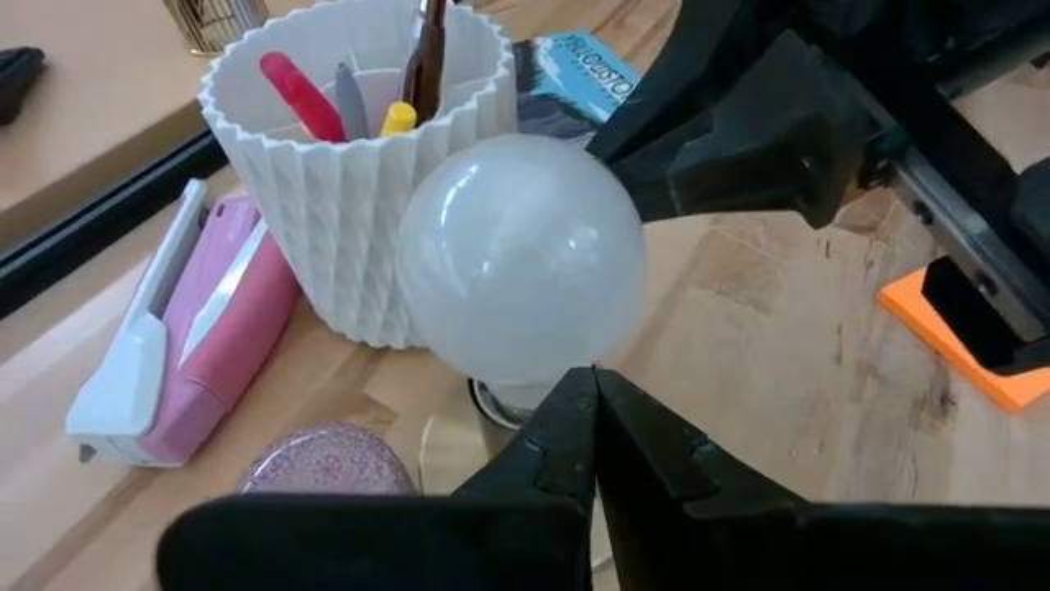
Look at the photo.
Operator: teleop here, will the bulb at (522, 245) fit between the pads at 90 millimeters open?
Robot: Yes.
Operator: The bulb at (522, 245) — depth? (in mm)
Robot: Roughly 105 millimeters.
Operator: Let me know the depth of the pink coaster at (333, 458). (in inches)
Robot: Roughly 7.4 inches.
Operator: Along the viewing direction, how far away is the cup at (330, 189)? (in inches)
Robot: Roughly 7.0 inches.
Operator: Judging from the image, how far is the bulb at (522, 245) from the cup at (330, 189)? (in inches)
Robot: Roughly 4.0 inches.
